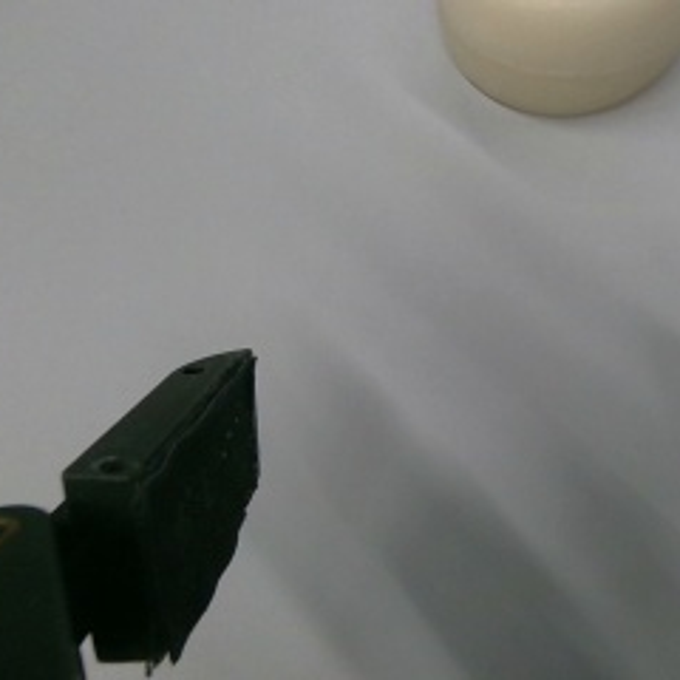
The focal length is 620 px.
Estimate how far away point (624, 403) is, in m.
0.131
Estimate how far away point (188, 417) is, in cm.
7.4
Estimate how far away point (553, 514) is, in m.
0.125
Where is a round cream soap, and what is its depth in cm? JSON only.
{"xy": [570, 49], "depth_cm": 13.8}
